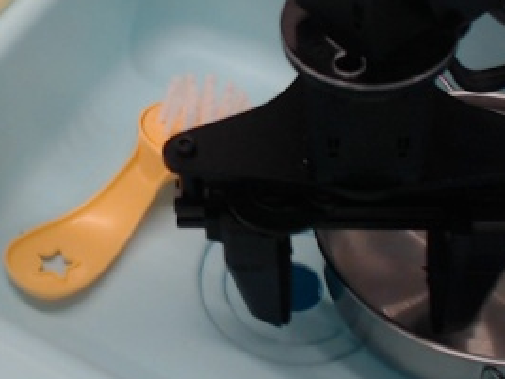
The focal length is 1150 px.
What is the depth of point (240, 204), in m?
0.299
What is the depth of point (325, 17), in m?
0.251
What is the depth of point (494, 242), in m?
0.289
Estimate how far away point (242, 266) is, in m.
0.307
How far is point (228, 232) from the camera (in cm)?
29.6
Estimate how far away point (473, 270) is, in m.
0.298
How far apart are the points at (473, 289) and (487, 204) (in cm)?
2.9
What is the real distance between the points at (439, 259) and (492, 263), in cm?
3.8
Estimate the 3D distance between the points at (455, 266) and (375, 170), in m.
0.042
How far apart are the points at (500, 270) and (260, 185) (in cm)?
6.5
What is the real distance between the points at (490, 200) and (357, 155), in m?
0.042
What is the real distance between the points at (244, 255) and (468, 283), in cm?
6.0
